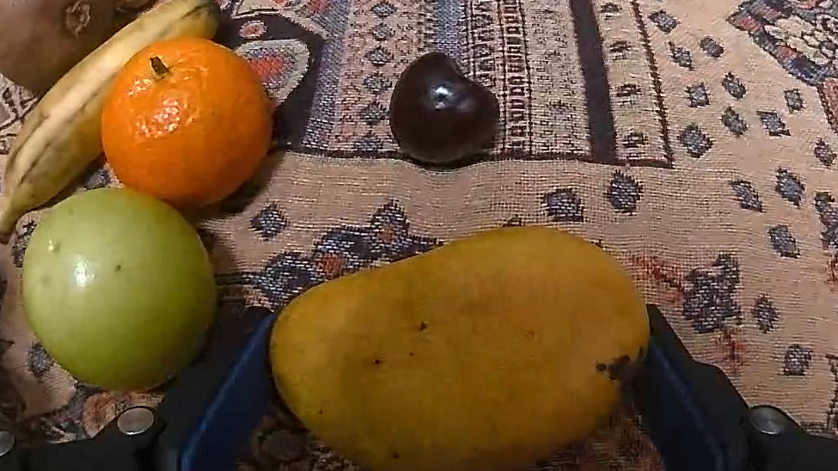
Suppose the image is mirrored so that its left and right trade places. Is the brown kiwi-like fruit at <39, 9> then on the left or right side? right
Looking through the camera, which side of the dark cherry-like fruit at <443, 108> does the green round fruit at <118, 285> not sit on, left or right? right
If the image were flipped top to bottom before planning, on which side, right or left, would the tangerine at <184, 117> appear? left
Which way would a fan aimed from the yellow mango at the brown kiwi-like fruit at <39, 9> push the air, left or right as seen by the camera? left
If I exchange the positions of the green round fruit at <118, 285> and the yellow mango, which way does the yellow mango travel in this photo, right or left? left
